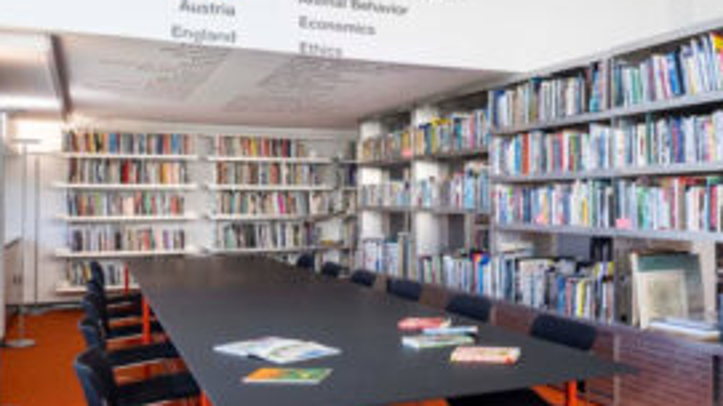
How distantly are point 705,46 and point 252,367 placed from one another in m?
3.09

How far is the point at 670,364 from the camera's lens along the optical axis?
4526mm

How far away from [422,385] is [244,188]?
8.75 m

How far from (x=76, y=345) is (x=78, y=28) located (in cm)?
403

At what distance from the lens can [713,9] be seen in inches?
250

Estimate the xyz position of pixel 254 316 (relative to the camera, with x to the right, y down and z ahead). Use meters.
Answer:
(-0.52, 0.58, 4.42)

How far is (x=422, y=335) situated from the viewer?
3.62m

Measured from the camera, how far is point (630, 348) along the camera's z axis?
16.1ft

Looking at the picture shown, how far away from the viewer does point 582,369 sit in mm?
2965

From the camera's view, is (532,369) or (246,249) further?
(246,249)

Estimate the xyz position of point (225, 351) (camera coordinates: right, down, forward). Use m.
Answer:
(-0.51, 0.59, 3.46)

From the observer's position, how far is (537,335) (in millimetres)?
4154

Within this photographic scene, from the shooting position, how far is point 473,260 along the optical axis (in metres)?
6.91

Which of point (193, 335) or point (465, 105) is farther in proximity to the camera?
point (465, 105)

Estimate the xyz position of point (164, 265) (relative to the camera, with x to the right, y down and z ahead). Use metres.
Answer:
(-1.74, 0.57, 8.06)

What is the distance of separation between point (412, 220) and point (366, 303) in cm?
412

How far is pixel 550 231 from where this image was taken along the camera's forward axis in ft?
19.5

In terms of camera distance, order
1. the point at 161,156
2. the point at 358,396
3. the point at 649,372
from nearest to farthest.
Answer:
the point at 358,396, the point at 649,372, the point at 161,156

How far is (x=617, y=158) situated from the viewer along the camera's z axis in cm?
515

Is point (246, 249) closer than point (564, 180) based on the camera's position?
No

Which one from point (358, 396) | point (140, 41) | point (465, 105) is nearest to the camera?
point (358, 396)

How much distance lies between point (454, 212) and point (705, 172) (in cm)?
314

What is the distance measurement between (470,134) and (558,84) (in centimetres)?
156
